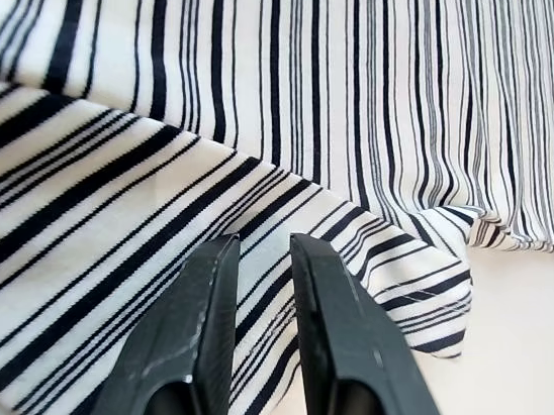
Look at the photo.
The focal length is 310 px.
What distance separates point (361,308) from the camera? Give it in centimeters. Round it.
about 6 cm
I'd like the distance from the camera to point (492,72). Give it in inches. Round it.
about 7 in
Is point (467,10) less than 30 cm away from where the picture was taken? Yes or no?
yes
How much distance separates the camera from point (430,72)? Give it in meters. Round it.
about 0.17 m
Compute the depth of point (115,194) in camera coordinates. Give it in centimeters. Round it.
about 9 cm
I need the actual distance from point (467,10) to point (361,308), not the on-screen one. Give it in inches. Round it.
about 8 in
